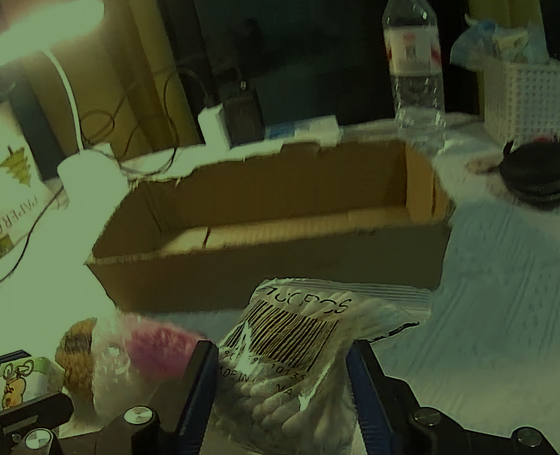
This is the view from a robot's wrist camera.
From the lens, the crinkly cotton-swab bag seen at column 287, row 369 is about 4.3 inches away.
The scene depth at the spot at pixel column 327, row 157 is 12.0 inches.
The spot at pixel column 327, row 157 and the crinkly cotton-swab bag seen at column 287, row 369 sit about 8.9 inches from each other.
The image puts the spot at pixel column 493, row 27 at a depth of 13.3 inches.
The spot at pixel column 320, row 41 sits 32.8 inches from the camera.
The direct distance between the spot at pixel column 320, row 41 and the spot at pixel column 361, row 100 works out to 8.3 inches.
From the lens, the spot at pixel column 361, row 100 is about 37.3 inches away.
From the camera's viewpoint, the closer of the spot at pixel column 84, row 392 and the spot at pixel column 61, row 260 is the spot at pixel column 84, row 392.
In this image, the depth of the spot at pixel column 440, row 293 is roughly 9.1 inches.
